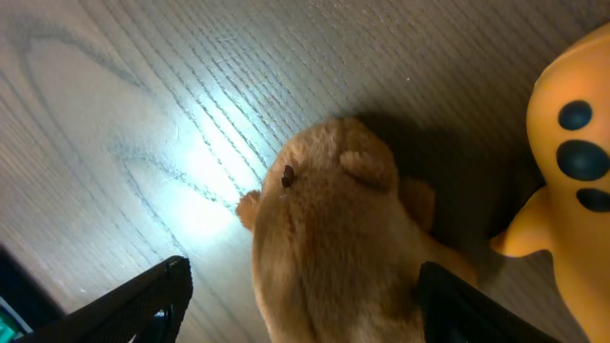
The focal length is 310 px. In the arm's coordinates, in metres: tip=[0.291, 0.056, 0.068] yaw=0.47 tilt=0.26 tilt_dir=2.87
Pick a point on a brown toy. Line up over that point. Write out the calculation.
Brown toy: at (341, 246)
Spot straight below the gripper: (305, 273)
Gap right in the picture ~ 0.011 m
Gap up in the picture ~ 0.007 m
Picture right, in the arm's axes = (cos(yaw), sin(yaw)) = (cos(0.47), sin(0.47)) = (0.892, 0.453)
Picture up, in the arm's axes = (-sin(yaw), cos(yaw)) = (-0.453, 0.892)
Move = gap right * picture right + gap up * picture up = 0.011 * (0.892, 0.453) + 0.007 * (-0.453, 0.892) = (0.007, 0.011) m
New position = tip + move = (0.291, 0.056) + (0.007, 0.011) = (0.298, 0.067) m
Length of the move = sqrt(0.007**2 + 0.011**2) = 0.013 m
Lined up to begin with (within 0.02 m)? 0.013 < 0.02, so yes
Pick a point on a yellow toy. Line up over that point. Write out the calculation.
Yellow toy: at (559, 224)
Spot straight below the gripper: (305, 273)
Gap right in the picture ~ 0.095 m
Gap up in the picture ~ 0.006 m
Picture right, in the arm's axes = (cos(yaw), sin(yaw)) = (cos(0.47), sin(0.47)) = (0.892, 0.453)
Picture up, in the arm's axes = (-sin(yaw), cos(yaw)) = (-0.453, 0.892)
Move = gap right * picture right + gap up * picture up = 0.095 * (0.892, 0.453) + 0.006 * (-0.453, 0.892) = (0.082, 0.048) m
New position = tip + move = (0.291, 0.056) + (0.082, 0.048) = (0.373, 0.104) m
Length of the move = sqrt(0.082**2 + 0.048**2) = 0.095 m
Lined up to begin with (within 0.02 m)? 0.095 >= 0.02, so no
